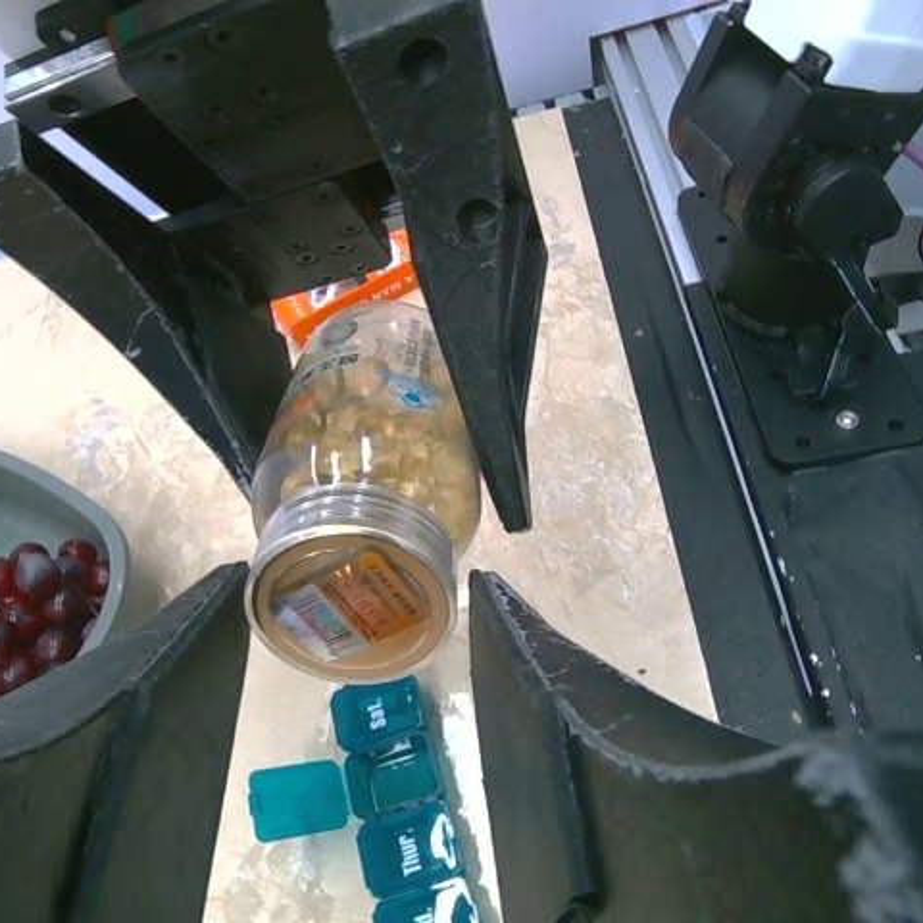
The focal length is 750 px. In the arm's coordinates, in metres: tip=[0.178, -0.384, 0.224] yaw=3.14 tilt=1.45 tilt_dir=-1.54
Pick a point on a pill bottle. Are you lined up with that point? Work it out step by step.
Pill bottle: at (364, 489)
Where the gripper would land if lowered vertically: (359, 591)
Offset right in the image ≈ 0.007 m
Offset up in the image ≈ 0.012 m
Image right, in the arm's axes = (cos(yaw), sin(yaw)) = (cos(3.14), sin(3.14)) = (-1.000, 0.002)
Image up, in the arm's axes = (-sin(yaw), cos(yaw)) = (-0.002, -1.000)
Move = offset right * image right + offset up * image up = 0.007 * (-1.000, 0.002) + 0.012 * (-0.002, -1.000) = (-0.007, -0.012) m
New position = tip + move = (0.178, -0.384) + (-0.007, -0.012) = (0.171, -0.396) m
Distance to move = sqrt((-0.007)^2 + (-0.012)^2) = 0.014 m
Lined up (within 0.02 m)? 0.014 < 0.02, so yes
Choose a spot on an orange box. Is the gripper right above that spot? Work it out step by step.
Orange box: at (300, 312)
Where the gripper would land if lowered vertically: (359, 591)
Offset right in the image ≈ -0.109 m
Offset up in the image ≈ 0.286 m
Image right, in the arm's axes = (cos(yaw), sin(yaw)) = (cos(3.14), sin(3.14)) = (-1.000, 0.002)
Image up, in the arm's axes = (-sin(yaw), cos(yaw)) = (-0.002, -1.000)
Move = offset right * image right + offset up * image up = -0.109 * (-1.000, 0.002) + 0.286 * (-0.002, -1.000) = (0.108, -0.286) m
New position = tip + move = (0.178, -0.384) + (0.108, -0.286) = (0.286, -0.670) m
Distance to move = sqrt(0.108^2 + (-0.286)^2) = 0.306 m
Lined up (within 0.02 m)? 0.306 >= 0.02, so no
